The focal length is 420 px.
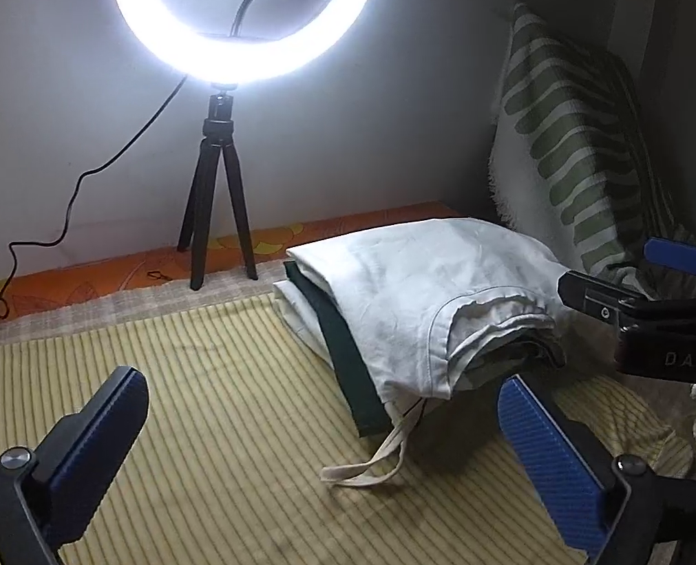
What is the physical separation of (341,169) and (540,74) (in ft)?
1.221

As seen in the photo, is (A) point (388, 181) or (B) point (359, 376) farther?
(A) point (388, 181)

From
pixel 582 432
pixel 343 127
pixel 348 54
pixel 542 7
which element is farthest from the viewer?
pixel 542 7

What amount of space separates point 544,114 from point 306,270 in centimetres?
48.6

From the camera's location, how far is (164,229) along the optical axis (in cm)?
46.5

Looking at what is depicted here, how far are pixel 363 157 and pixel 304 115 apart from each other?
12.4 centimetres

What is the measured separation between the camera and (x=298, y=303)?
38.3cm

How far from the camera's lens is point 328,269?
34.7 cm

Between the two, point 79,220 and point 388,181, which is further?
point 388,181

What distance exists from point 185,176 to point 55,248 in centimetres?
17.7

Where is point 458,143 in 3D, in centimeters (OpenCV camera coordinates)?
(19.4, -23.5, 68.2)

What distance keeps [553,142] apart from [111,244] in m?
0.651

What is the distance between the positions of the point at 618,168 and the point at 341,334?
0.605m

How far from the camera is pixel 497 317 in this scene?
34.3cm

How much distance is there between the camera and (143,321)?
36.8cm

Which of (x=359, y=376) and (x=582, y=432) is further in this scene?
(x=359, y=376)

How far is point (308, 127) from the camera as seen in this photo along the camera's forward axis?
0.503 metres

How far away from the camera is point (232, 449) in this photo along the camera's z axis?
0.286 m

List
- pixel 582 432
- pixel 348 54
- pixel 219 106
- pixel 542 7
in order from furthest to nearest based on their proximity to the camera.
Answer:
pixel 542 7 → pixel 348 54 → pixel 219 106 → pixel 582 432

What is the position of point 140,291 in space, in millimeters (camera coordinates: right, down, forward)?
(-215, 13, 403)

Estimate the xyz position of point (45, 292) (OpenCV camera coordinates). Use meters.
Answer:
(-0.326, 0.019, 0.373)

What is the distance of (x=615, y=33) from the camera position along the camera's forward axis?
2.537 feet

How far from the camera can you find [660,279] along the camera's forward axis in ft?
1.885
